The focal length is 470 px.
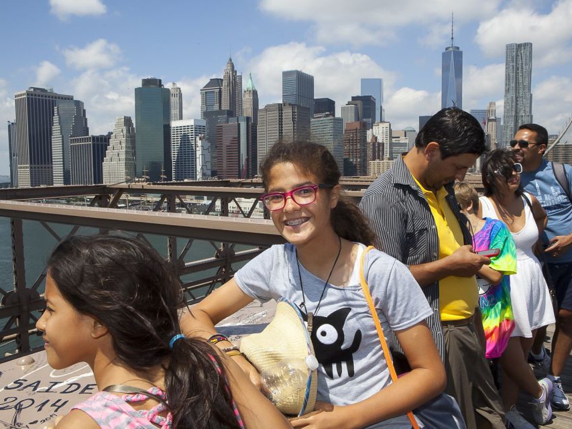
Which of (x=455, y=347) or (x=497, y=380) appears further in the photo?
(x=497, y=380)

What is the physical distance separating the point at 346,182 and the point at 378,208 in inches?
245

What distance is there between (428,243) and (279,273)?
0.60 meters

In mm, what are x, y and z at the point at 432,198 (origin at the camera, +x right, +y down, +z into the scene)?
(566, -64, 1824)

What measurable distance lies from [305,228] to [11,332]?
5.52 metres

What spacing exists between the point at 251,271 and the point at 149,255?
0.47 m

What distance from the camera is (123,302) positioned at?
40.6 inches

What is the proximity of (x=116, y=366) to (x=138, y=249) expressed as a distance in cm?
27

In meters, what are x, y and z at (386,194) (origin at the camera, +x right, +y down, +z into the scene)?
(0.37, -0.07, 1.72)

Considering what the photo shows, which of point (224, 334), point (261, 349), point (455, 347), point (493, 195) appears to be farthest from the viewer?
point (493, 195)

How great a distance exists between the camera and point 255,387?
1.12m

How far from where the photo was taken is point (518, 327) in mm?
2425

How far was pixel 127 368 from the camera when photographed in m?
1.06

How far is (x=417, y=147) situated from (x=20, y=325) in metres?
5.65

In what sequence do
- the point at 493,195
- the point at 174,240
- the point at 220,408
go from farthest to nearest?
the point at 174,240
the point at 493,195
the point at 220,408

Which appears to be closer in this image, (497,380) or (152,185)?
(497,380)

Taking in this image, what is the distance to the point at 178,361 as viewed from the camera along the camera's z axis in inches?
41.8

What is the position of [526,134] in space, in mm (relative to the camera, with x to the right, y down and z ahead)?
(1514, -505, 2972)

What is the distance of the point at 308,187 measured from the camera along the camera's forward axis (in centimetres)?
133

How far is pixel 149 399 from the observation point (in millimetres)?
994

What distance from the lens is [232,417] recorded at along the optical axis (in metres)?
1.04

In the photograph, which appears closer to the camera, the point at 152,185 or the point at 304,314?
the point at 304,314

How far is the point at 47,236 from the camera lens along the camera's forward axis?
39.7 metres
